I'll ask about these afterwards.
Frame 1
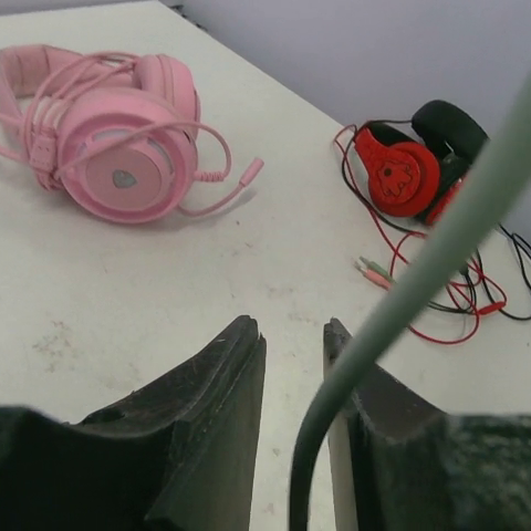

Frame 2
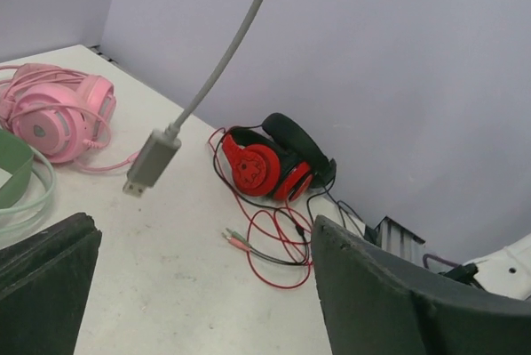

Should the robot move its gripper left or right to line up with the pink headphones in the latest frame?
Left

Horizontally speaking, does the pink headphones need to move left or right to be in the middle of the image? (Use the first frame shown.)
Right

